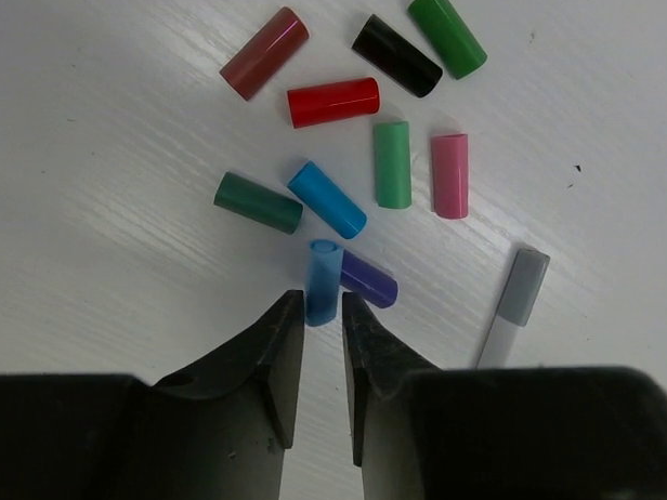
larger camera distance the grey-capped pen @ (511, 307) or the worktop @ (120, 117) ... The grey-capped pen
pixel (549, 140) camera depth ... 16 centimetres
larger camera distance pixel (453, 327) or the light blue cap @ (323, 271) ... Pixel (453, 327)
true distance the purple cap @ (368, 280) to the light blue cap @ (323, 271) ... 3 centimetres
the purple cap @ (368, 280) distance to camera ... 16 centimetres
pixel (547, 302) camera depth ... 18 centimetres
